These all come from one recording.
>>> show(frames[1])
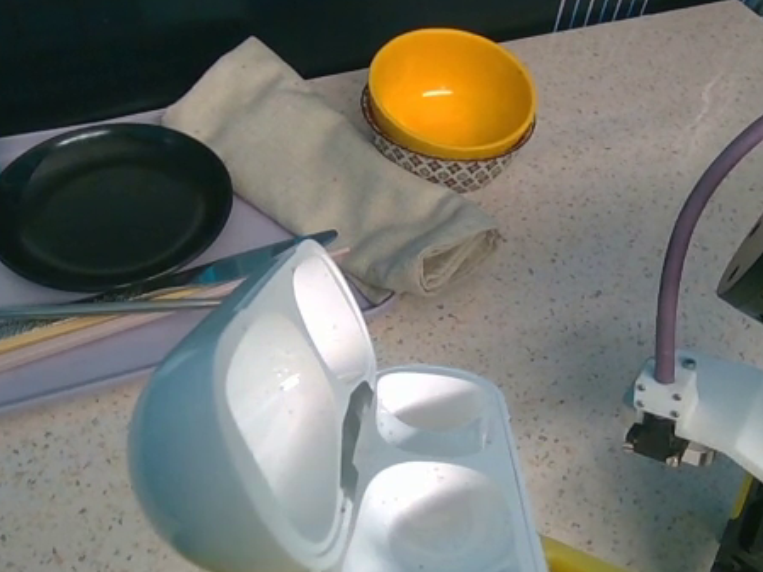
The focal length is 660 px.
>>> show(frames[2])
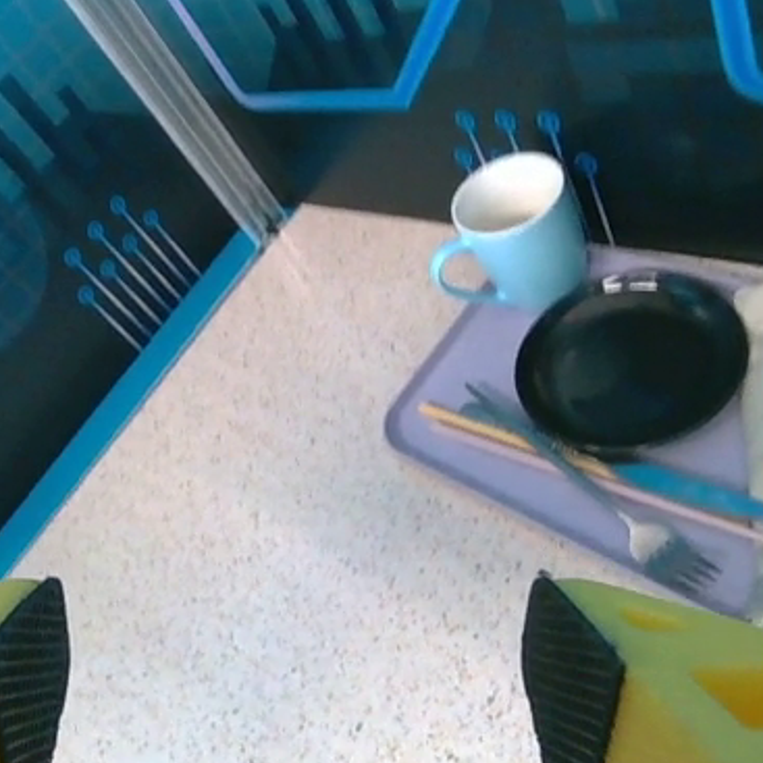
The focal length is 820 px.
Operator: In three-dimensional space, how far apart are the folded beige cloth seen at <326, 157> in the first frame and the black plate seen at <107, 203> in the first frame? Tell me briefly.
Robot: Just about 14.6 cm.
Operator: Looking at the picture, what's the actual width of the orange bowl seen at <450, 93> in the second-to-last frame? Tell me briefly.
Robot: Close to 11.4 cm.
